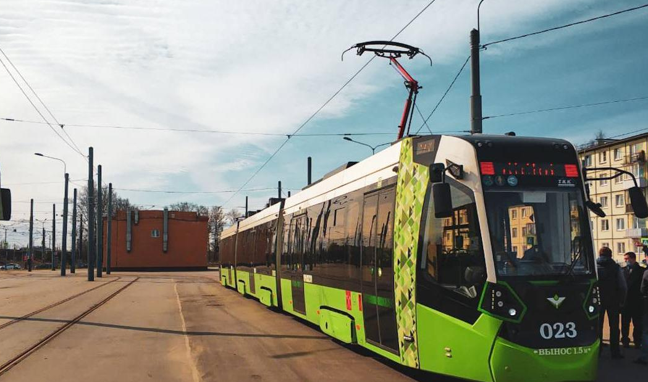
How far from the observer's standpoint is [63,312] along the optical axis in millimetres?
18060

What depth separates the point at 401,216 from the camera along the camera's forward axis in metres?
8.34

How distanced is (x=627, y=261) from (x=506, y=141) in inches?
178

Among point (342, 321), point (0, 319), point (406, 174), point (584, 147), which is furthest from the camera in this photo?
point (584, 147)

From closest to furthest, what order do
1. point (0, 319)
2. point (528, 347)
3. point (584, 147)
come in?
point (528, 347), point (0, 319), point (584, 147)

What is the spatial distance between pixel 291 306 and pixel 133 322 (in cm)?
394

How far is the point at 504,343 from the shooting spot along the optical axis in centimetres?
665

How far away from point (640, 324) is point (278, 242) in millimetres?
8871

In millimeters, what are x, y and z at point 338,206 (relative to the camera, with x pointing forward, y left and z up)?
(11403, -256, -278)

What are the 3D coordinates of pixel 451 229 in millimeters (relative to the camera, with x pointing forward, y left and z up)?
(7341, -1478, -452)

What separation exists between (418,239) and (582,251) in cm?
188

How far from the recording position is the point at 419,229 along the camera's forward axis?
25.4ft

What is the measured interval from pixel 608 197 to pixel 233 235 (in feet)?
140

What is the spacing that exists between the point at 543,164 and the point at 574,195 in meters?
0.50

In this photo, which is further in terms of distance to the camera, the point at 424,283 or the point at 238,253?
the point at 238,253

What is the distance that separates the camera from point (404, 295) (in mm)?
7953

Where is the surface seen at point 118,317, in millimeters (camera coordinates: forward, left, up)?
(16500, 5315, -3283)

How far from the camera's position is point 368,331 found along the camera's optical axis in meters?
9.20

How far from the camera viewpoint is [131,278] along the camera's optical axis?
48.0 metres

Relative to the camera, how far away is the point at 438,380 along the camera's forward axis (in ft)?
26.8

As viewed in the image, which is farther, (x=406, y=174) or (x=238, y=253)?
(x=238, y=253)

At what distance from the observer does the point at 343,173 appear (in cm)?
1164

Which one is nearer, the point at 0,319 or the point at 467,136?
the point at 467,136
